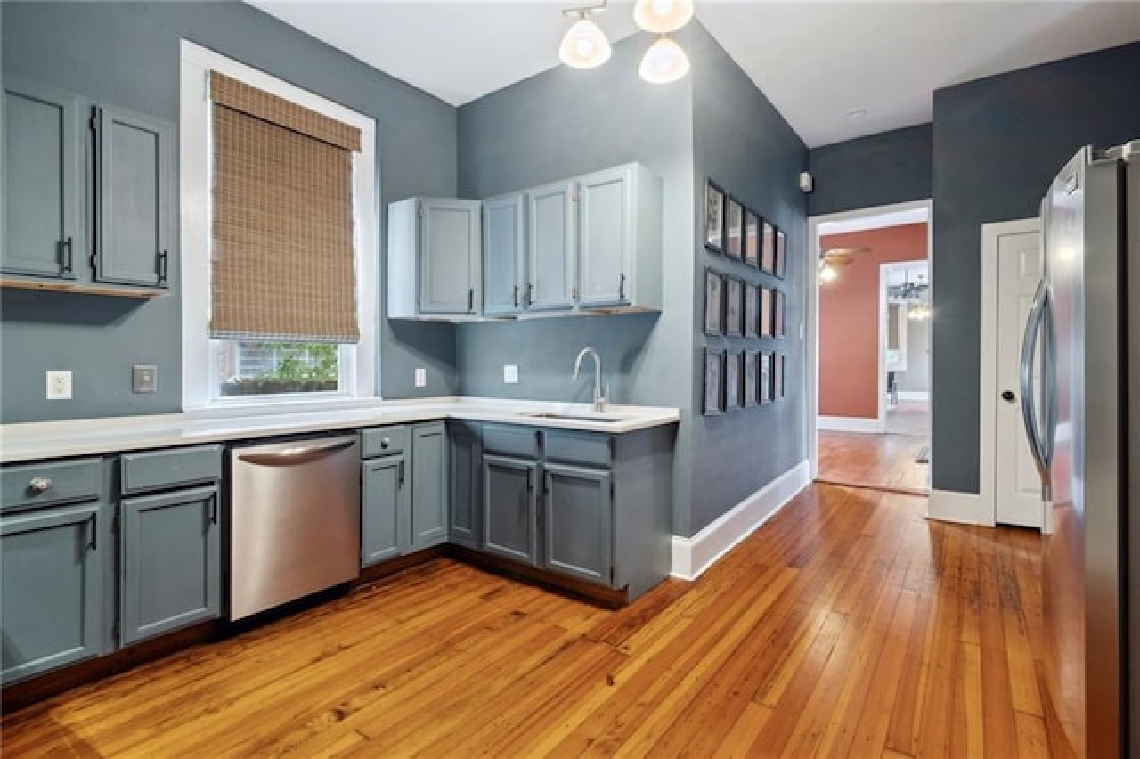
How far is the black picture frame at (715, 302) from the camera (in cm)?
318.6
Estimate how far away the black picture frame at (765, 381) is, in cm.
393.0
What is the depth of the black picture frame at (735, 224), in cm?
344.7
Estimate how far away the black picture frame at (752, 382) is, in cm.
370.9
